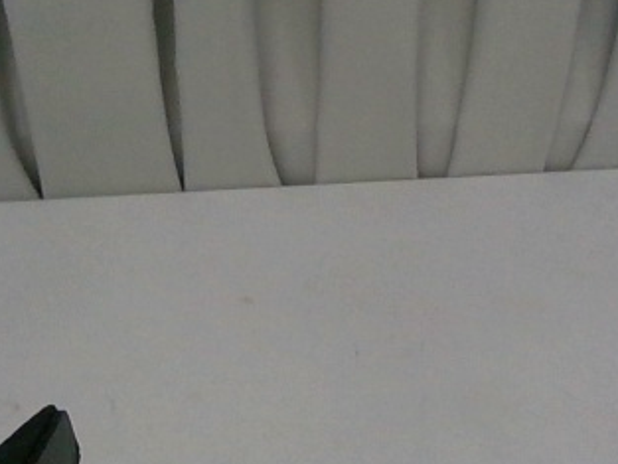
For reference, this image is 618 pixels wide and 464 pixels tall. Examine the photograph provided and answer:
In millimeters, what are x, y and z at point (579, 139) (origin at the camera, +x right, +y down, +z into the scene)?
(230, -79, 673)

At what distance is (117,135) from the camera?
2.031 feet

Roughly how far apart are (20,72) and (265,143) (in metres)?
0.19

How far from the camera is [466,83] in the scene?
2.033 feet

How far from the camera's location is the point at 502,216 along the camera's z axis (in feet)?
2.24

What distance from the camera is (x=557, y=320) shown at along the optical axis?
0.57 m

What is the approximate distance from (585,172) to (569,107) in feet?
0.33

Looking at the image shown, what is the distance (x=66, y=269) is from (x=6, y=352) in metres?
0.12

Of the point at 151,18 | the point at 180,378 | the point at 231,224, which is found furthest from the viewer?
the point at 231,224

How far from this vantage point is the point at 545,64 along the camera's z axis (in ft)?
2.02

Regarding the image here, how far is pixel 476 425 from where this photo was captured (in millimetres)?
468

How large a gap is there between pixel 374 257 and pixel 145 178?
0.20 m

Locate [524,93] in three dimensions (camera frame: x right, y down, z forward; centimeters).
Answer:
(17.0, -11.0, 62.6)

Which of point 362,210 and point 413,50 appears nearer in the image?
point 413,50

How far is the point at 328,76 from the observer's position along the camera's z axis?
60.1 cm

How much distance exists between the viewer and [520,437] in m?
0.46

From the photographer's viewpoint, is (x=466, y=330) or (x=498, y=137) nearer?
(x=466, y=330)

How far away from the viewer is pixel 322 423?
0.47m

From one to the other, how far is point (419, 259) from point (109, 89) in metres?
0.28

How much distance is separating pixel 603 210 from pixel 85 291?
1.470 feet

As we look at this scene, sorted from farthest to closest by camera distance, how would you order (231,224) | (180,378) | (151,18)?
(231,224), (151,18), (180,378)

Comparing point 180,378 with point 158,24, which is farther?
point 158,24

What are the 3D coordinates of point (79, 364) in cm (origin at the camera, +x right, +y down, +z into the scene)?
(-15.2, 8.8, 51.9)
